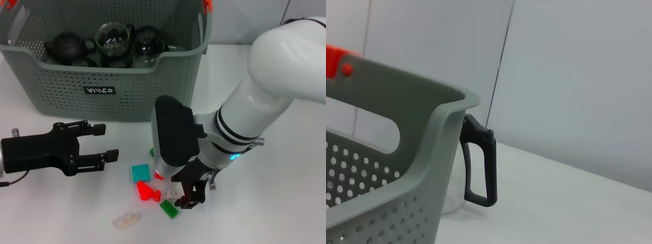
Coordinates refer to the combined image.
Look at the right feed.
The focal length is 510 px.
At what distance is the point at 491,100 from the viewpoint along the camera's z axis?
96.1cm

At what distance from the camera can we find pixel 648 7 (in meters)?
0.851

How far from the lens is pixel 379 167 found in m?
0.378

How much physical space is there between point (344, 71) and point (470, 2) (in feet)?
1.436

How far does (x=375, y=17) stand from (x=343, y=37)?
0.056 metres

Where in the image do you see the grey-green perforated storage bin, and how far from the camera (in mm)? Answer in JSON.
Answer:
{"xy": [330, 227], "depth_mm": 201}

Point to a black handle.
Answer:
(482, 172)

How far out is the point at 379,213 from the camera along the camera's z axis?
0.246 meters

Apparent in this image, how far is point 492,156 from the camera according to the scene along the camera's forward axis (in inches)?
22.89

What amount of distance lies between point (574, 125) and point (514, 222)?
345 millimetres

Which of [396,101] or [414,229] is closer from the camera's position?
[414,229]

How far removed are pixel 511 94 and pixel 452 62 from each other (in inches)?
7.22

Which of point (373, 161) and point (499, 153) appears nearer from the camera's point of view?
point (373, 161)

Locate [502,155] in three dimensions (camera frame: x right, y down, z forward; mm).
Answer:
(23, 57, 874)

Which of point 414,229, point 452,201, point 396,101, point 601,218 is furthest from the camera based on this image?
point 601,218

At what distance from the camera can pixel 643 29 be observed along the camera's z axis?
858 millimetres

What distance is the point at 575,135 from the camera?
0.922 m

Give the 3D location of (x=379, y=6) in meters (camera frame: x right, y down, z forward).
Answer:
(-0.127, -0.134, 0.609)

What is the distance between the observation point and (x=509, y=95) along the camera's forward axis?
0.948m
